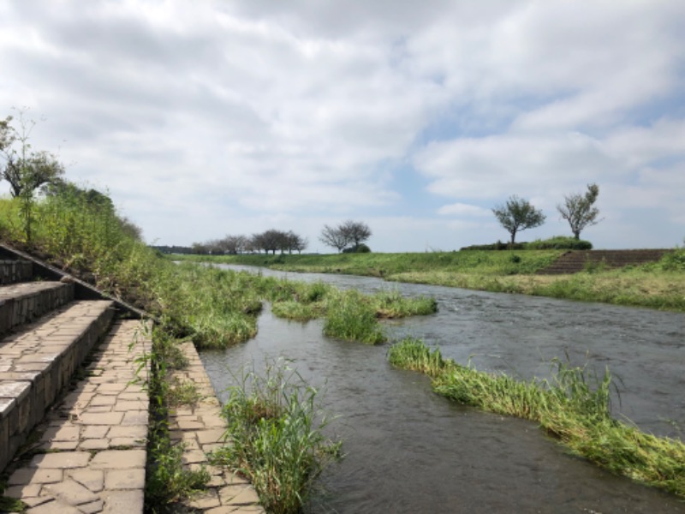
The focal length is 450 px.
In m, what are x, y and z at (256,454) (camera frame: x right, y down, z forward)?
(-0.68, 1.56, 3.59)

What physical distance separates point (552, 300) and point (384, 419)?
55.3 ft

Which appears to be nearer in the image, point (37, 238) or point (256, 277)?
point (37, 238)

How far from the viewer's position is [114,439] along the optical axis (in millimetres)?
3195

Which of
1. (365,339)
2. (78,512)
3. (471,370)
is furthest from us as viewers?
(365,339)

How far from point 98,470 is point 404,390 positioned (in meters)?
4.85

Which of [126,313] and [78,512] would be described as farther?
[126,313]

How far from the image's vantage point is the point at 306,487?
3.70 m

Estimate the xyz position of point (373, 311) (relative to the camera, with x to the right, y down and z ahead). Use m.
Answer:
(0.97, 1.69, 14.03)

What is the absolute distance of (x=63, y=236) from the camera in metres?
9.86

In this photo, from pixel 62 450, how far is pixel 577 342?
10.7m

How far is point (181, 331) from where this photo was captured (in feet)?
29.1

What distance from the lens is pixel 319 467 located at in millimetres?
4078

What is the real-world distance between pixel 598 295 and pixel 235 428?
19.9 metres

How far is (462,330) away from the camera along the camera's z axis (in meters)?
12.6

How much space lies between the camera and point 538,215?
51562mm

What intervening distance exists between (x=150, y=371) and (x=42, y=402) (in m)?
1.41

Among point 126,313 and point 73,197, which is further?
point 73,197

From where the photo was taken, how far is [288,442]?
3.60 meters

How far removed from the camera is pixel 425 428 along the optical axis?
5402 mm

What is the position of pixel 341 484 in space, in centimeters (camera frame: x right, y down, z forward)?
(-1, 201, 401)

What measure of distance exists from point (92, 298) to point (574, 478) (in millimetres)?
8059

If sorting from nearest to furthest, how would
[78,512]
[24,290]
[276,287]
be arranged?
[78,512] → [24,290] → [276,287]
